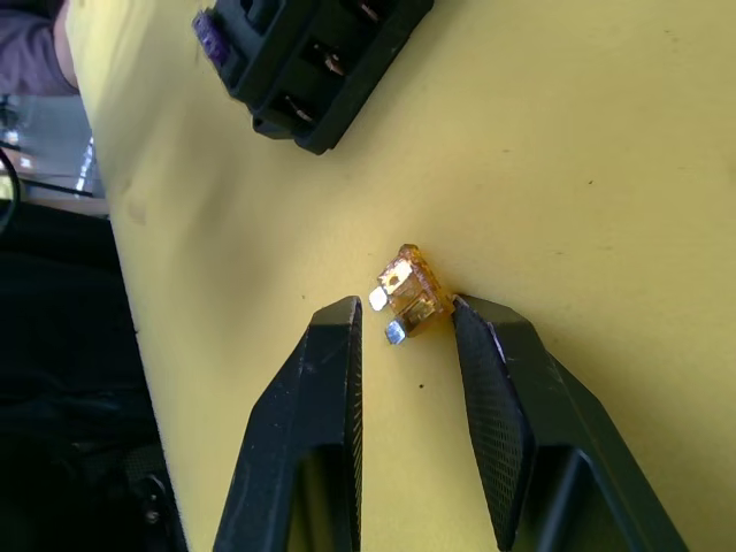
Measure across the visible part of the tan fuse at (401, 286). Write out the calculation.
Actual size ≈ 1.6 cm
Edge pixels: (389, 265), (424, 323)
Size in the image = √((424 − 389)² + (323 − 265)²) = 68 px
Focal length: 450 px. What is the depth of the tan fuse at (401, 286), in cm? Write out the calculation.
Depth = focal length × actual size ÷ size in the image = 450 × 1.6 ÷ 68 = 10.6 cm
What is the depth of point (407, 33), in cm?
11.5
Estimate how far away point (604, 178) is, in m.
0.079
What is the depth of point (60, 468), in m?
0.266
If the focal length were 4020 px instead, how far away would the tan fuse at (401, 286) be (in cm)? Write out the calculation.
Depth = focal length × actual size ÷ size in the image = 4020 × 1.6 ÷ 68 = 94.6 cm
